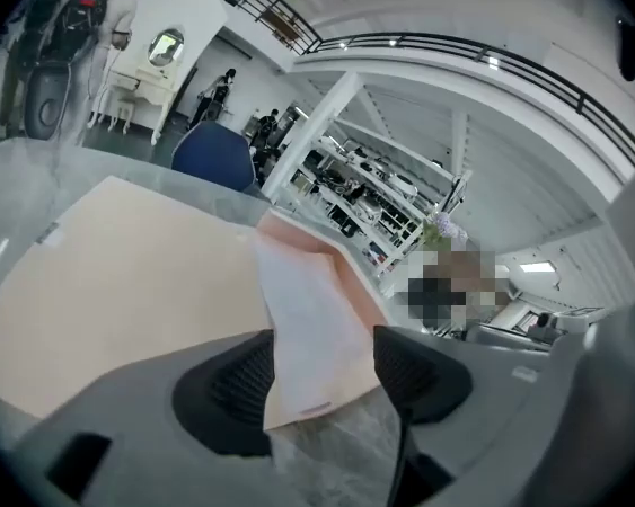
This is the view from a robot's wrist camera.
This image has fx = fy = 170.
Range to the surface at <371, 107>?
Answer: About 268.8 cm.
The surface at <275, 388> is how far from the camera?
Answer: About 14.2 cm.
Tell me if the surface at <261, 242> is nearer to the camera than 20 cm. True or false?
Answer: False.
